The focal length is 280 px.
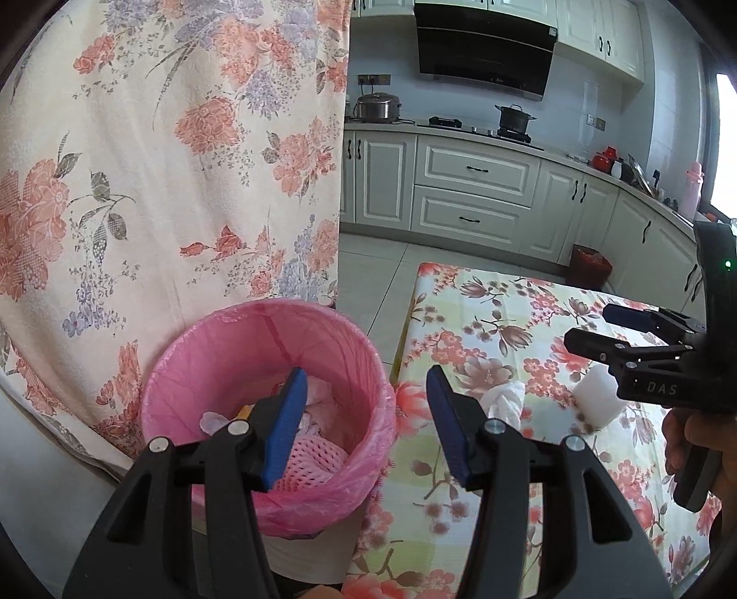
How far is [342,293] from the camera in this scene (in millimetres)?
1481

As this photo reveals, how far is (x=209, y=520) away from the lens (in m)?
0.04

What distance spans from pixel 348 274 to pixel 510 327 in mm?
1274

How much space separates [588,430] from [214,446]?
0.38 m

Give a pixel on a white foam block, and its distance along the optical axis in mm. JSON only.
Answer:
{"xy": [599, 399], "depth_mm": 236}

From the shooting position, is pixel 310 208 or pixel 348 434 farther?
pixel 310 208

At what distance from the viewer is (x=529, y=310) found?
1.376 feet

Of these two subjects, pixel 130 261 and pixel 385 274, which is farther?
pixel 385 274

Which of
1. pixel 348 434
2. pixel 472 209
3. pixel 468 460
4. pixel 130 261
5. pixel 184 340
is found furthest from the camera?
pixel 472 209

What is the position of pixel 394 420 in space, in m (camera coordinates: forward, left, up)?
(0.212, -0.022, -0.092)

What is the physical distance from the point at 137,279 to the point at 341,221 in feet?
5.92

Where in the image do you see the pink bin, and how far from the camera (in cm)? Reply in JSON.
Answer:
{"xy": [272, 350], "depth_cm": 35.5}

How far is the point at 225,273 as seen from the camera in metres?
0.35

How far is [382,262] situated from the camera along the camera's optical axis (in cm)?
170.3

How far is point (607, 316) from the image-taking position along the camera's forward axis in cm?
19.8

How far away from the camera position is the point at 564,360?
1.097 feet

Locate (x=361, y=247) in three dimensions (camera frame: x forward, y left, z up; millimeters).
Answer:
(1846, 36, 368)

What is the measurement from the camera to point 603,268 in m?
1.24

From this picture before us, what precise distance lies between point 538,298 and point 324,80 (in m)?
0.58
